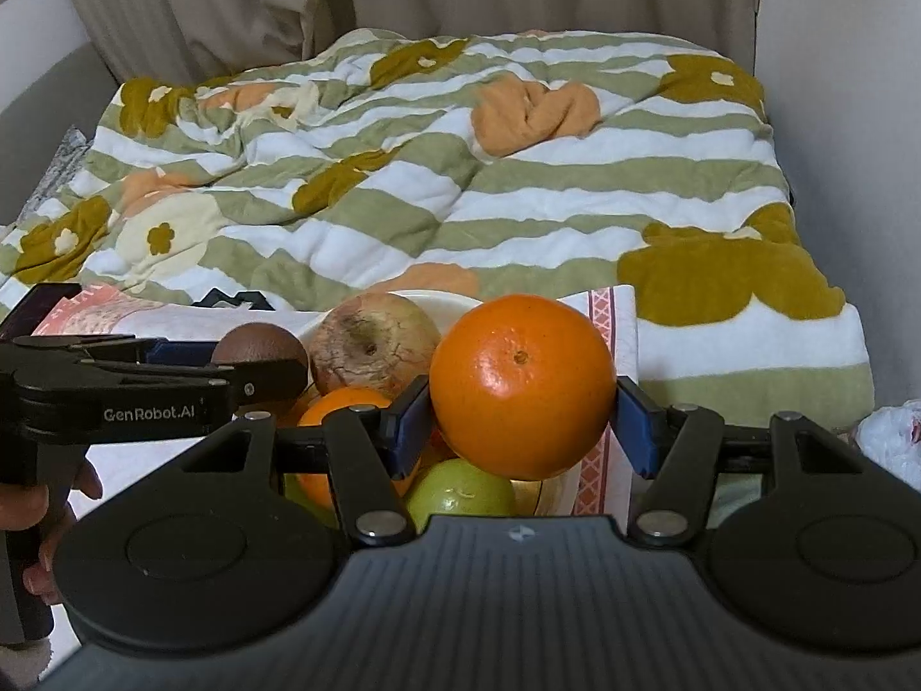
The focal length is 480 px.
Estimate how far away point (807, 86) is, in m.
0.761
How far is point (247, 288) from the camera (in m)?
0.610
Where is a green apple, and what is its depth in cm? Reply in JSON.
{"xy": [454, 486], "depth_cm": 18.6}
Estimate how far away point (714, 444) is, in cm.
8.0
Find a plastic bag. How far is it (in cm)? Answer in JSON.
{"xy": [906, 439], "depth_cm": 41.9}
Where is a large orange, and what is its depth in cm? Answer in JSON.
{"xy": [521, 382], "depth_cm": 11.3}
